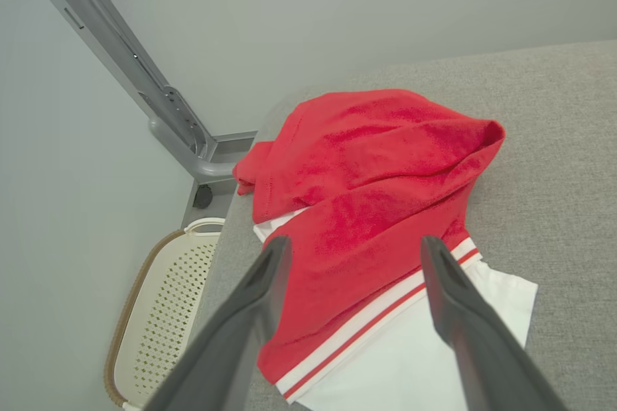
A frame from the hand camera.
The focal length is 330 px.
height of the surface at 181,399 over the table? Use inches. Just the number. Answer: 6.9
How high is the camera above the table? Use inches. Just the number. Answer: 9.0
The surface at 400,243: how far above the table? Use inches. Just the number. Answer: 1.2
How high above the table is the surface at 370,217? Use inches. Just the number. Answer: 1.3
